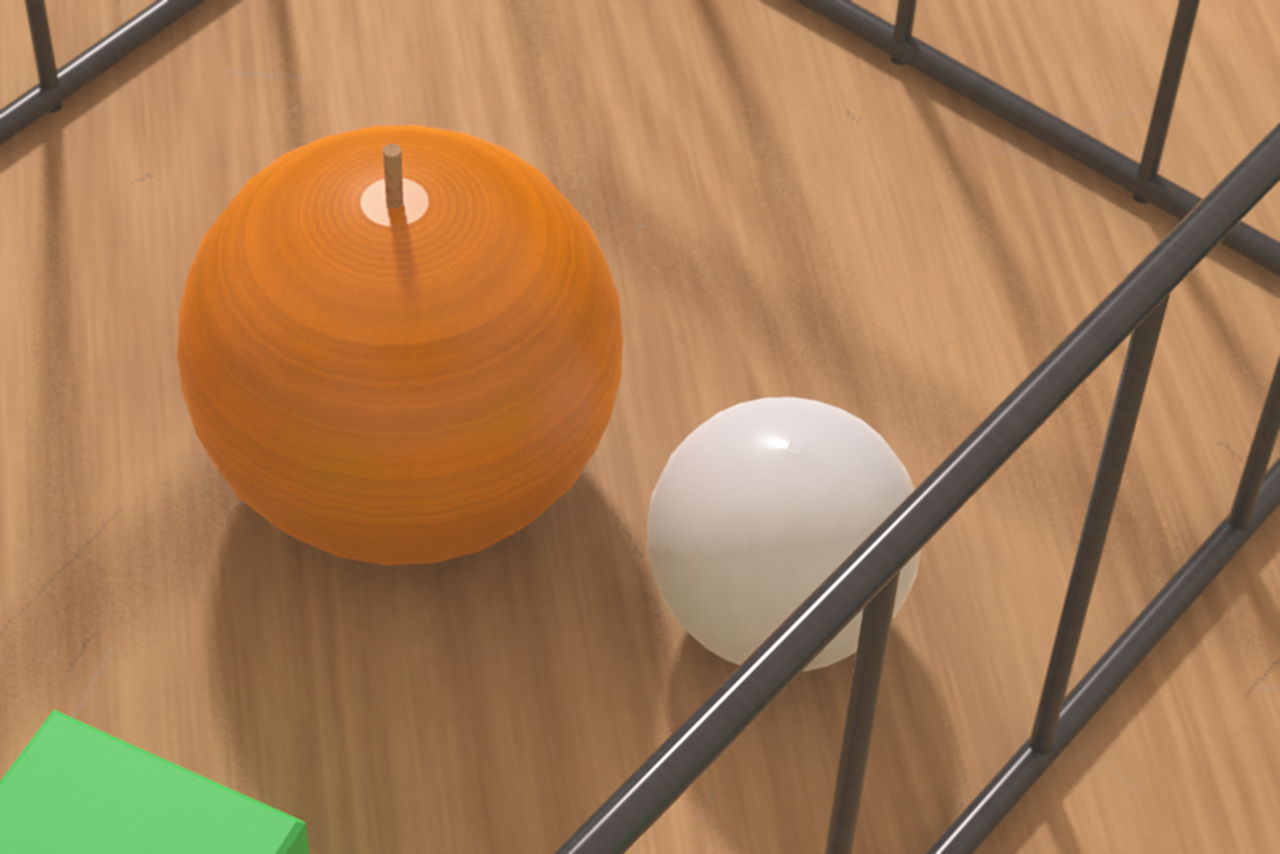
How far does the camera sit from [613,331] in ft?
1.35

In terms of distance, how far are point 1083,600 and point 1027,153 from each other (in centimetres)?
13.4

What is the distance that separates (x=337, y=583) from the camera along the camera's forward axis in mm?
429

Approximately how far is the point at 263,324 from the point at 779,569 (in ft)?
0.26

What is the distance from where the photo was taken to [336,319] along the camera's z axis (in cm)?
38.9

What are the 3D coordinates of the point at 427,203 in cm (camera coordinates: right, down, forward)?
(-3.0, -3.1, 39.7)

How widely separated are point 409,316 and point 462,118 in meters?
0.11

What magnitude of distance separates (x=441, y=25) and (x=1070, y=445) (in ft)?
0.46

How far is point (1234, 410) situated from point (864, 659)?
0.521 feet

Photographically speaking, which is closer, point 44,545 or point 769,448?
point 769,448

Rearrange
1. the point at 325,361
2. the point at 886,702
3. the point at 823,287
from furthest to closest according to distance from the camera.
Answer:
the point at 823,287
the point at 886,702
the point at 325,361

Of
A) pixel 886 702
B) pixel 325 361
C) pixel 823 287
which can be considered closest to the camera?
pixel 325 361

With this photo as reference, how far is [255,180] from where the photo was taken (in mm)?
412

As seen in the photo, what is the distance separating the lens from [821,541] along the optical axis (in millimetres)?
393

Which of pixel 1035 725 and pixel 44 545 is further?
pixel 44 545

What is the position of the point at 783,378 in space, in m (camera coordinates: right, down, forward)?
(0.023, -0.008, 0.458)

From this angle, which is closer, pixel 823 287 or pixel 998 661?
pixel 998 661

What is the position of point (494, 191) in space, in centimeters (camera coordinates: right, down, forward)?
(-2.1, -3.3, 40.2)

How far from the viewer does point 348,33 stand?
506 millimetres

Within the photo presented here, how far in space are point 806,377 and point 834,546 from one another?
0.07 m

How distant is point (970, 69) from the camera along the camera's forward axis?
497 mm

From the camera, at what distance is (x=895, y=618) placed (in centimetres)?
42.9

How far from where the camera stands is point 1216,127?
0.50 m
